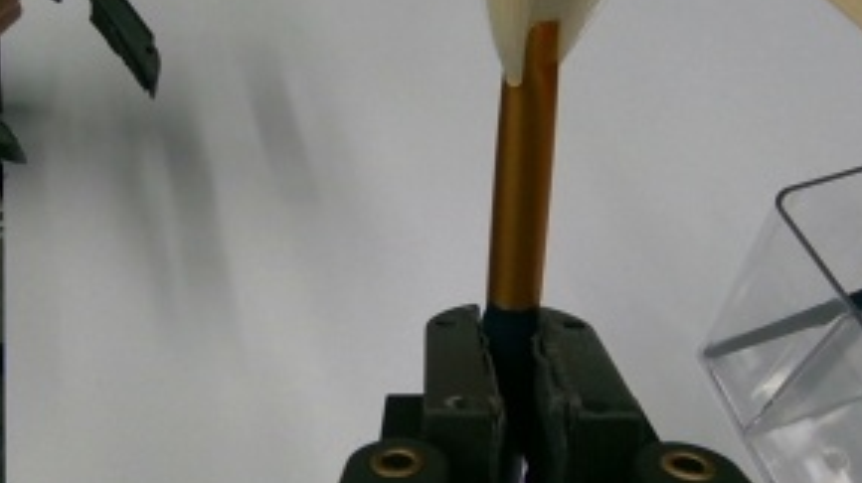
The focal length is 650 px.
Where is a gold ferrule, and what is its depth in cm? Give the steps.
Location: (529, 99)
Endpoints: (513, 309), (535, 24)
Size in the image = √((535 − 513)² + (309 − 24)²) = 286 px
Actual size ≈ 3.8 cm
Distance = focal length × actual size ÷ size in the image = 650 × 3.8 ÷ 286 = 8.6 cm
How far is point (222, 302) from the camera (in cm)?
32.3
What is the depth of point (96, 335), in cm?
32.1
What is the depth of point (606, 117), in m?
0.361
